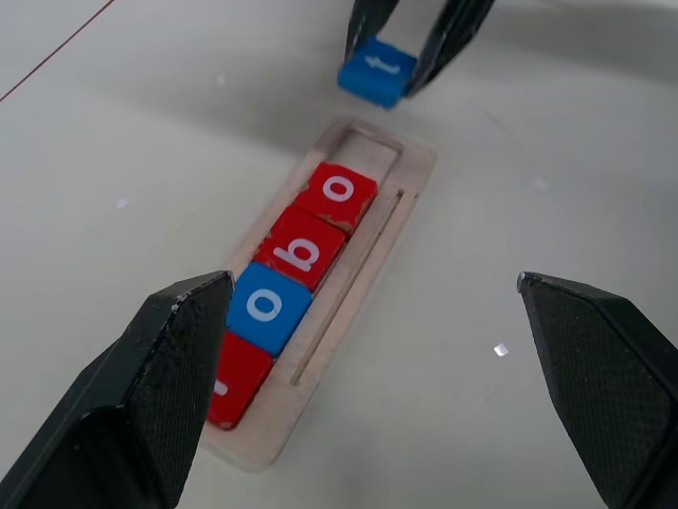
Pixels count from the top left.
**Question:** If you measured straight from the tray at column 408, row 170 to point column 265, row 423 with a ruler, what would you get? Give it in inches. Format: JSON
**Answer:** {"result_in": 5.4}

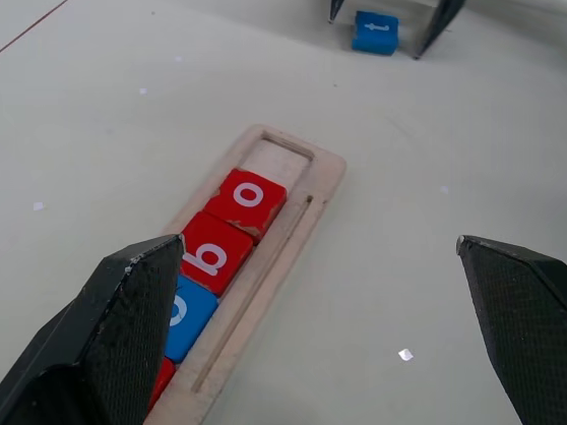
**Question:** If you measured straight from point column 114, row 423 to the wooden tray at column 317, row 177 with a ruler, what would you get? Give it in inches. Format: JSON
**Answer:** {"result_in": 6.4}

